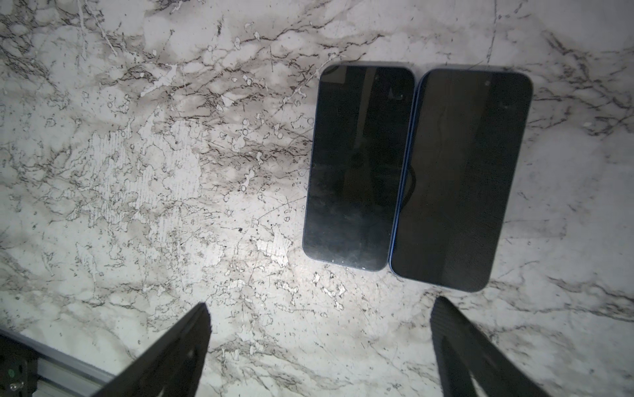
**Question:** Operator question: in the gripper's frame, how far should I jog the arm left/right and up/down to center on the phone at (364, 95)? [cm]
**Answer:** The gripper should go 4.5 cm right and 7.2 cm up.

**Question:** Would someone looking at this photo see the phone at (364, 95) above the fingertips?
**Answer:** Yes.

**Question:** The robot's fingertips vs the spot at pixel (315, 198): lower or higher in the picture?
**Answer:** In the picture, the robot's fingertips appear lower than the spot at pixel (315, 198).

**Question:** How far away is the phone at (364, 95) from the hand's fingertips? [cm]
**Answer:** 14.5 cm away.

